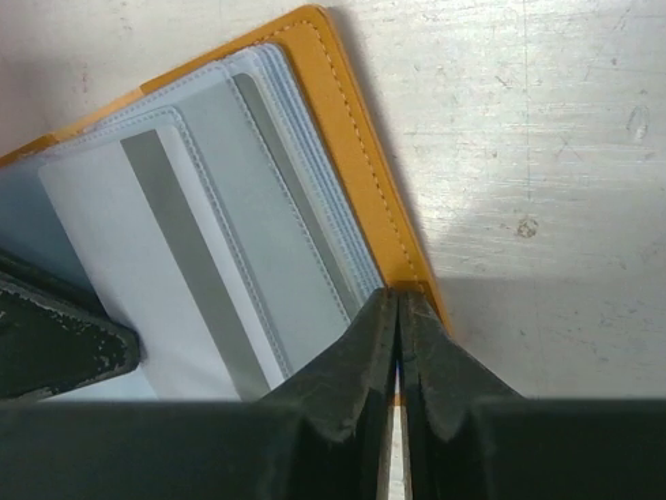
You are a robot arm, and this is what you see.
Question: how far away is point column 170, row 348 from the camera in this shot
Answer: about 7.4 inches

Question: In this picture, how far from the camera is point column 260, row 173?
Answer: about 5.9 inches

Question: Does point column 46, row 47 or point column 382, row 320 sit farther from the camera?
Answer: point column 46, row 47

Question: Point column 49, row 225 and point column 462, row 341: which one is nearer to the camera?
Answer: point column 462, row 341

